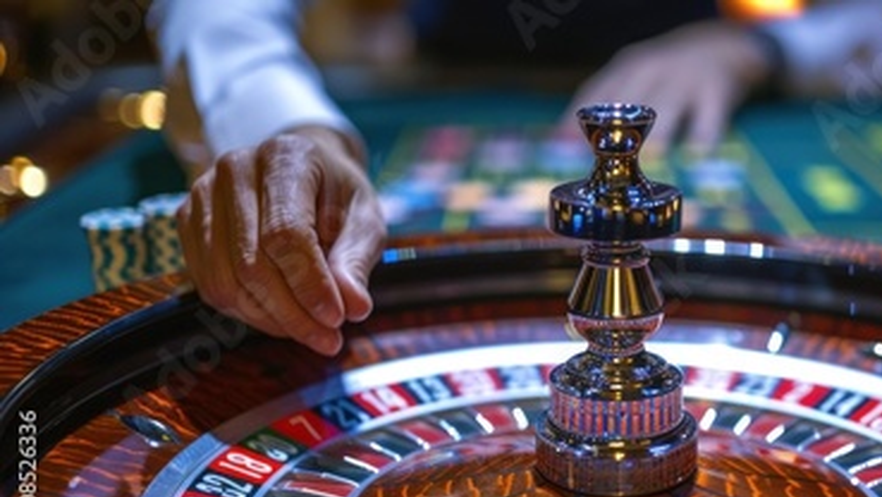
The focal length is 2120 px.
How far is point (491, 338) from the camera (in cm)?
124.8
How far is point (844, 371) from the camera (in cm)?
118.7
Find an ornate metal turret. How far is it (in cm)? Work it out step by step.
Position in the image: (617, 321)
Opposite edges: (617, 106), (617, 493)
Apparent span = 493 - 106 = 387 px
Real span ≈ 19.0 cm
Distance = focal length · real span / apparent span = 2120 · 19.0 / 387 = 104.1 cm
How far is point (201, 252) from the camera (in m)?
1.16
